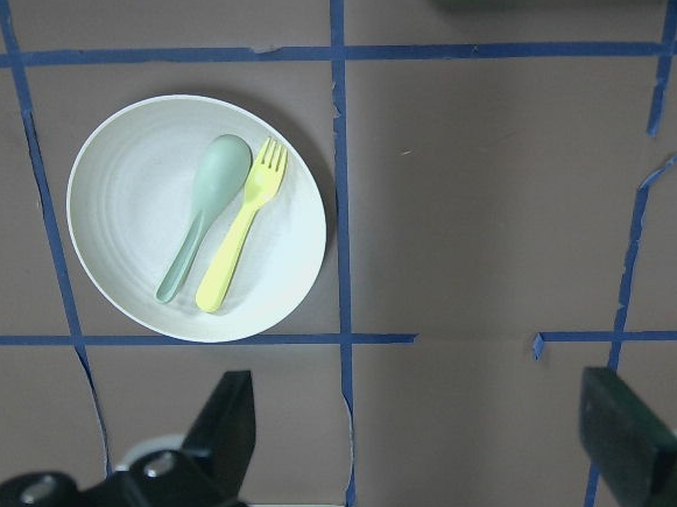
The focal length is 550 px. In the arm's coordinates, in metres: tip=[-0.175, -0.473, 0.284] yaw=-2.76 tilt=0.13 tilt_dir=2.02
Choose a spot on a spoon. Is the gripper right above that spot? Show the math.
Spoon: pixel (203, 209)
Where the gripper would land: (395, 175)
Gap right in the image ≈ -0.148 m
Gap up in the image ≈ -0.019 m
Image right, in the arm's axes = (cos(yaw), sin(yaw)) = (cos(-2.76), sin(-2.76)) = (-0.928, -0.372)
Image up, in the arm's axes = (-sin(yaw), cos(yaw)) = (0.372, -0.928)
Move = gap right × image right + gap up × image up = -0.148 × (-0.928, -0.372) + (-0.019) × (0.372, -0.928) = (0.130, 0.073) m
New position = tip + move = (-0.175, -0.473) + (0.130, 0.073) = (-0.045, -0.400) m
Distance to move = √(0.130² + 0.073²) = 0.149 m
Lined up (within 0.02 m)? 0.149 ≥ 0.02, so no
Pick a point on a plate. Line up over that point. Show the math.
Plate: pixel (122, 213)
Where the gripper would land: (395, 175)
Gap right in the image ≈ -0.217 m
Gap up in the image ≈ -0.025 m
Image right, in the arm's axes = (cos(yaw), sin(yaw)) = (cos(-2.76), sin(-2.76)) = (-0.928, -0.372)
Image up, in the arm's axes = (-sin(yaw), cos(yaw)) = (0.372, -0.928)
Move = gap right × image right + gap up × image up = -0.217 × (-0.928, -0.372) + (-0.025) × (0.372, -0.928) = (0.192, 0.104) m
New position = tip + move = (-0.175, -0.473) + (0.192, 0.104) = (0.017, -0.369) m
Distance to move = √(0.192² + 0.104²) = 0.218 m
Already lined up (within 0.02 m)? 0.218 ≥ 0.02, so no
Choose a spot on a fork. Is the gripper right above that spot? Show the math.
Fork: pixel (241, 229)
Where the gripper would land: (395, 175)
Gap right in the image ≈ -0.122 m
Gap up in the image ≈ -0.037 m
Image right, in the arm's axes = (cos(yaw), sin(yaw)) = (cos(-2.76), sin(-2.76)) = (-0.928, -0.372)
Image up, in the arm's axes = (-sin(yaw), cos(yaw)) = (0.372, -0.928)
Move = gap right × image right + gap up × image up = -0.122 × (-0.928, -0.372) + (-0.037) × (0.372, -0.928) = (0.099, 0.080) m
New position = tip + move = (-0.175, -0.473) + (0.099, 0.080) = (-0.076, -0.393) m
Distance to move = √(0.099² + 0.080²) = 0.127 m
Lined up (within 0.02 m)? 0.127 ≥ 0.02, so no
